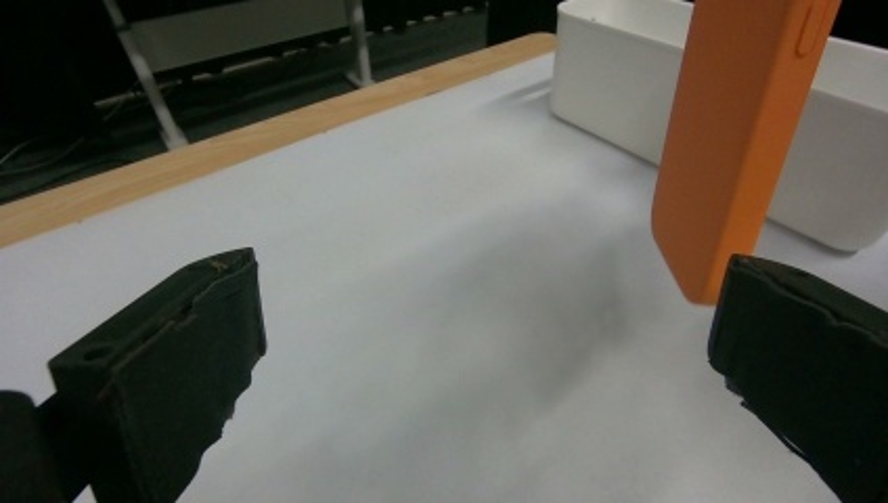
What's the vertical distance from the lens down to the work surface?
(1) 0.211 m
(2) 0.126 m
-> (1) 0.211 m
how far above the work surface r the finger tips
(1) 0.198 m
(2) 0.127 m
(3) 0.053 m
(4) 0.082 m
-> (2) 0.127 m
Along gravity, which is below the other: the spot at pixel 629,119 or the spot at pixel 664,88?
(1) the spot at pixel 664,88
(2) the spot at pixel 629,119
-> (2) the spot at pixel 629,119
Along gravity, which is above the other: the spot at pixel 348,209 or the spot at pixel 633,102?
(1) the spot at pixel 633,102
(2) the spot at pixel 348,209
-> (1) the spot at pixel 633,102
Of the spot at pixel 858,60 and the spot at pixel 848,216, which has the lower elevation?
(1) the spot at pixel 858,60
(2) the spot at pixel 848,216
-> (2) the spot at pixel 848,216
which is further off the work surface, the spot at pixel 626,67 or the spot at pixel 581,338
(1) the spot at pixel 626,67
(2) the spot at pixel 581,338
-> (1) the spot at pixel 626,67
